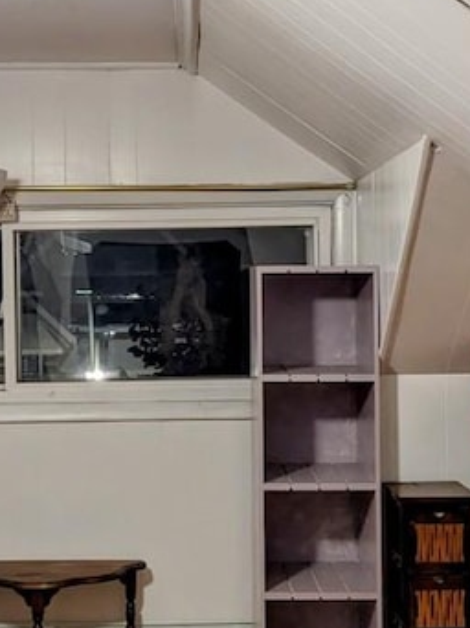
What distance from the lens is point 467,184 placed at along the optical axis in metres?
3.01

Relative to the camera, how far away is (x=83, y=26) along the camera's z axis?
3.31m

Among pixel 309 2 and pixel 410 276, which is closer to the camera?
pixel 309 2

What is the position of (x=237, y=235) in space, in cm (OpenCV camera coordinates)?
(1, -28, 408)

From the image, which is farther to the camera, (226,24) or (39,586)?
(39,586)

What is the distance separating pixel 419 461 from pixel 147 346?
102cm

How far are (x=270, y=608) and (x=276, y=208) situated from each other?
4.46ft

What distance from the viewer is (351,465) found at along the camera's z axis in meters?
3.82

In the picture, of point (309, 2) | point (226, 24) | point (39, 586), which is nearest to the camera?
point (309, 2)

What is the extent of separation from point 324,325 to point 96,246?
849 millimetres

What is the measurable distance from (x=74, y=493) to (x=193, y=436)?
18.1 inches

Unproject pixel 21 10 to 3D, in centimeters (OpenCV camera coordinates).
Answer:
(-58, -83, 311)

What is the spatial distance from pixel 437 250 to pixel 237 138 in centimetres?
97

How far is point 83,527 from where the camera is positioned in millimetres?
3986

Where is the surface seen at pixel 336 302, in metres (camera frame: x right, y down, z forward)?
(0.34, -0.04, 3.92)

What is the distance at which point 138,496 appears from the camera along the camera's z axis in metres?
3.99

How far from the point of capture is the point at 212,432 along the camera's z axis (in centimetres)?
401

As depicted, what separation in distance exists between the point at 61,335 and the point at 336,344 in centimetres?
97

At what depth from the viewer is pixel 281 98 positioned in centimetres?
349

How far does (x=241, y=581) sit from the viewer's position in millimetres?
4021

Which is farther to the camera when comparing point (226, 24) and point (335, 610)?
point (335, 610)

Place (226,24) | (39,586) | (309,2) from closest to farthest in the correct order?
(309,2), (226,24), (39,586)

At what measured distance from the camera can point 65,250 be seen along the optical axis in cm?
405
